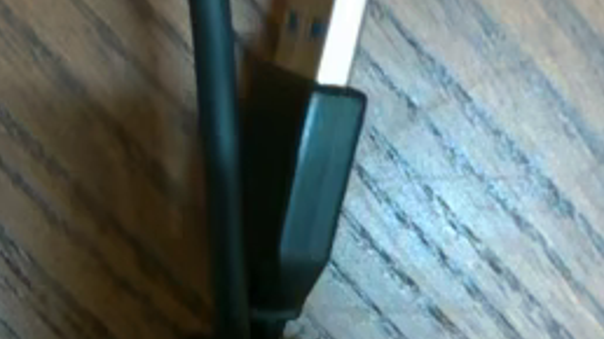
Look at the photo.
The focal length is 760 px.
[request] Would you say the spot at pixel [410, 316] lies more than 240 mm from where the camera is?
[reply] No
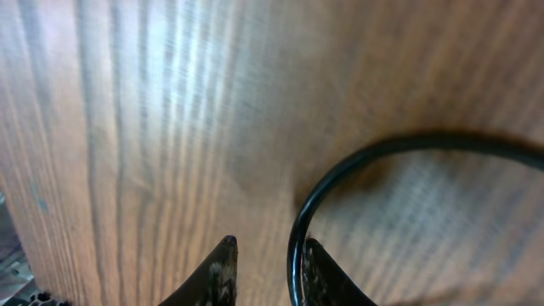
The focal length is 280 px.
[request] Would you say the spot at pixel [314, 216] lies more than 200 mm from where the camera is?
[reply] No
